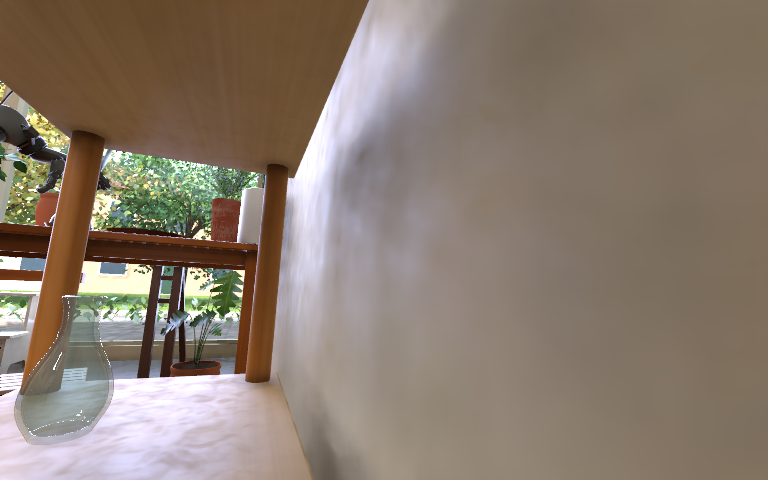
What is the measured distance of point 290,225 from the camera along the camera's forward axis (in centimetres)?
108.8

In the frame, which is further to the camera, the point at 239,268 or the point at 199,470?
the point at 239,268

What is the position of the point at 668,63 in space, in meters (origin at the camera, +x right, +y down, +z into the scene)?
(0.084, -0.052, 0.098)

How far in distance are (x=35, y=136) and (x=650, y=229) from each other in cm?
126.5

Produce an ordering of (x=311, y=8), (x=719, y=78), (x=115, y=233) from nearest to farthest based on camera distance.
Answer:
(x=719, y=78) < (x=311, y=8) < (x=115, y=233)

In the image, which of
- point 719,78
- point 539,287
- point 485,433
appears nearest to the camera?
point 719,78

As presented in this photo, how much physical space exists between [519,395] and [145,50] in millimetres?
402

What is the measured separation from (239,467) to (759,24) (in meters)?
0.37

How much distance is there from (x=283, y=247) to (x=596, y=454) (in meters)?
1.23

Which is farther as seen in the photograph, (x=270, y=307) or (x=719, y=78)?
(x=270, y=307)

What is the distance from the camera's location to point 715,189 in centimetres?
8.5

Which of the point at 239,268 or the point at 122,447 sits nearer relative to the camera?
the point at 122,447

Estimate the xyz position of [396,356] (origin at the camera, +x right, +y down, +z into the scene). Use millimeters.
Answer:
(9, 88, 251)

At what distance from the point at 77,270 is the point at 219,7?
1.397 feet

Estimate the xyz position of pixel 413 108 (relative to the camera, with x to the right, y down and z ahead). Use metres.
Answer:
(0.023, -0.105, 0.266)

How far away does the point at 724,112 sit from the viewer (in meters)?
0.09

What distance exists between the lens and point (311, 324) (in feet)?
1.91

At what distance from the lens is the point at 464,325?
0.582 ft

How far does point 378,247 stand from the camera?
1.016 feet

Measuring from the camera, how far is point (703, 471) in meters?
0.08

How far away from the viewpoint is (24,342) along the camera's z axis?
87.08 inches

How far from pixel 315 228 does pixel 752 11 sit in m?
0.60

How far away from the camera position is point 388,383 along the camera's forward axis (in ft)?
0.85
